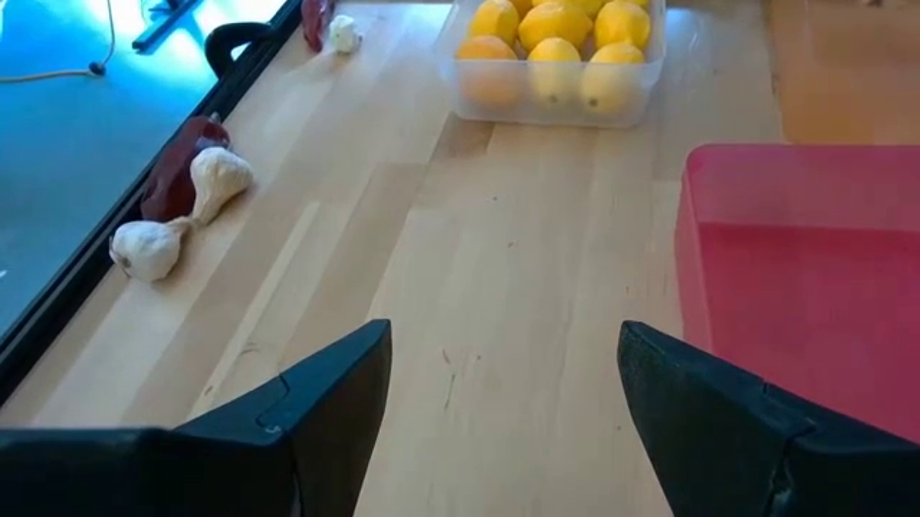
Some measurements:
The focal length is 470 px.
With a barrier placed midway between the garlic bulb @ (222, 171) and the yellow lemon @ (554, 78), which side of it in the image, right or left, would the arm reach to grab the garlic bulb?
left
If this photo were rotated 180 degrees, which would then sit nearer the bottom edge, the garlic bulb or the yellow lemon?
the yellow lemon
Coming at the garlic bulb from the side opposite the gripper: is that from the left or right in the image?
left
